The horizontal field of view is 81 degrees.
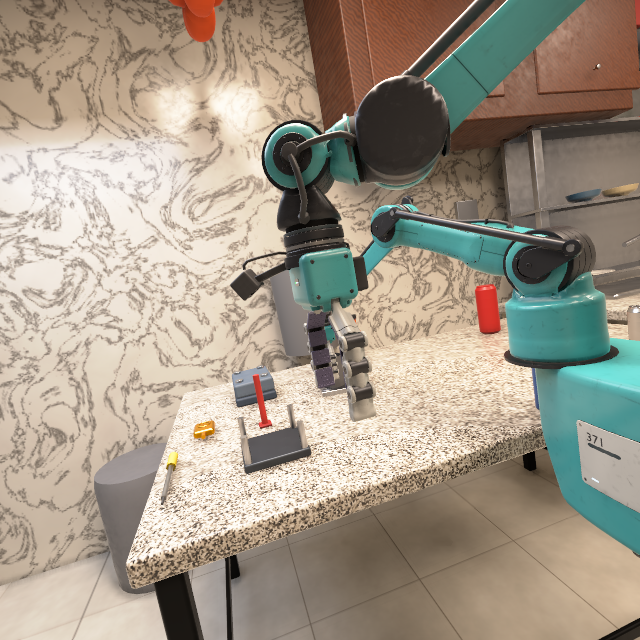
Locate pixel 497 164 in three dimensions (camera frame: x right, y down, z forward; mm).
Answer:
(1160, -1016, 2436)

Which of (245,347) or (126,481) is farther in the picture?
(245,347)

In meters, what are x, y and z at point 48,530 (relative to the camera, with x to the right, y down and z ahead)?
(-1.381, 1.071, 1.897)

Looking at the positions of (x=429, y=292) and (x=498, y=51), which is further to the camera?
(x=429, y=292)

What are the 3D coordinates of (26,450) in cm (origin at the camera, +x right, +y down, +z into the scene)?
(-145.4, 64.6, 184.6)

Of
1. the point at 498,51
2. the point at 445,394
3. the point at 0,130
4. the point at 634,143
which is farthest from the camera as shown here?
the point at 634,143

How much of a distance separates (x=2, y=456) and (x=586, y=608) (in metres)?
2.53

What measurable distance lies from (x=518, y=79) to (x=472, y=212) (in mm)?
731

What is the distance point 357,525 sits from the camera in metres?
1.84

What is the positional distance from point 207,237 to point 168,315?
464 mm

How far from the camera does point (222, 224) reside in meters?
2.01

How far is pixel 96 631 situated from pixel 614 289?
288.9 cm

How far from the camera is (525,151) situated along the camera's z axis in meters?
2.26

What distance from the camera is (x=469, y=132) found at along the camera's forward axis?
198.1 centimetres

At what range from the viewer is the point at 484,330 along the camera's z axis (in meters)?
1.69

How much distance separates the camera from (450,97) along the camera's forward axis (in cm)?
35.9

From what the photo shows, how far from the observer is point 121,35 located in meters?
1.83

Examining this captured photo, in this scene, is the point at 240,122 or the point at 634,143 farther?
the point at 634,143

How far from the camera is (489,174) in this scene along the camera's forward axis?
242.6 centimetres

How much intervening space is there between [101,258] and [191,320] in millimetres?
529

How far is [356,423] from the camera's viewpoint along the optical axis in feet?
3.18

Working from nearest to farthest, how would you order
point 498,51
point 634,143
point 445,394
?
point 498,51 → point 445,394 → point 634,143

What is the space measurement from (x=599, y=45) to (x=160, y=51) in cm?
227.6
